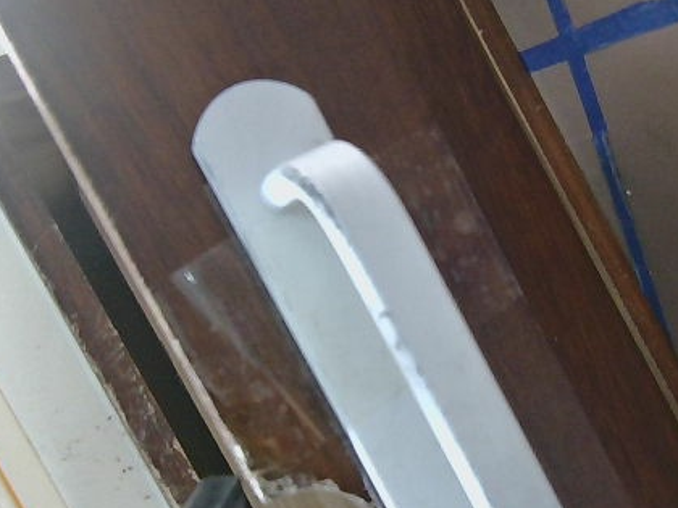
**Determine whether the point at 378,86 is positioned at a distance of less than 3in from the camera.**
no

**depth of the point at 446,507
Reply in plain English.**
Looks like 6.1in.

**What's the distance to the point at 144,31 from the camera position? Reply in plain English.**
6.9in, roughly.

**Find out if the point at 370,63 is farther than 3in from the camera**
yes

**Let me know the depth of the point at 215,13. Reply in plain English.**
Its depth is about 7.0in.

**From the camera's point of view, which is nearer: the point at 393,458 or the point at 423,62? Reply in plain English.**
That would be the point at 393,458.

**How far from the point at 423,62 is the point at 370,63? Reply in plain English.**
About 5.0in apart.

